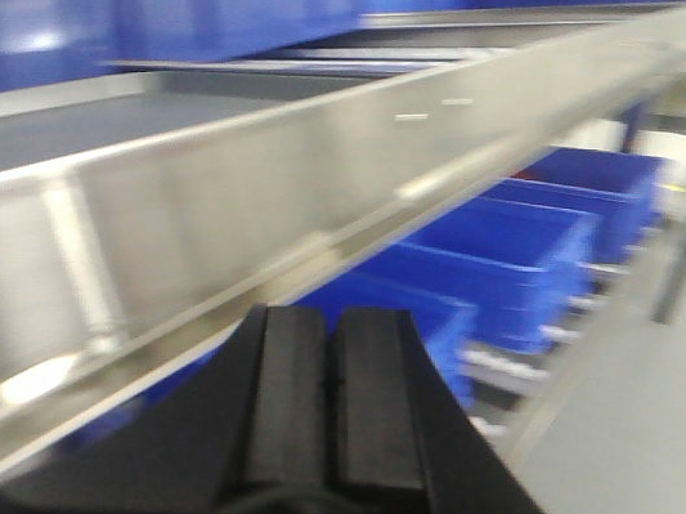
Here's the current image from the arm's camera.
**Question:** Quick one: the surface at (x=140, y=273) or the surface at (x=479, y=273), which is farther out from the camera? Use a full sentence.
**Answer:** Of the surface at (x=479, y=273) and the surface at (x=140, y=273), the camera is farther from the surface at (x=479, y=273).

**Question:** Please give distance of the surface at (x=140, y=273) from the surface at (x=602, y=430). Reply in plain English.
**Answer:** Straight-line distance, the surface at (x=140, y=273) to the surface at (x=602, y=430): 135.3 centimeters.

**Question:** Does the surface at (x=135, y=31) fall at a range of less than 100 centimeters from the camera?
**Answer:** yes

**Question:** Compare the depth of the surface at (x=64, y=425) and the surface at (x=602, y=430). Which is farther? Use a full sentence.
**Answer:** Between the surface at (x=64, y=425) and the surface at (x=602, y=430), the one lying at greater depth is the surface at (x=602, y=430).

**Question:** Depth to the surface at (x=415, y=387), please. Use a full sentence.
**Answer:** In this image, the depth of the surface at (x=415, y=387) is roughly 9.4 centimeters.

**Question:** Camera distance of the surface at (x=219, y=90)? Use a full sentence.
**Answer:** The z-distance from the camera to the surface at (x=219, y=90) is 48.4 centimeters.

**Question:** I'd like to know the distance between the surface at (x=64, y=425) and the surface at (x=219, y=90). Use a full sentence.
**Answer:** From the surface at (x=64, y=425) to the surface at (x=219, y=90) it is 32.9 centimeters.

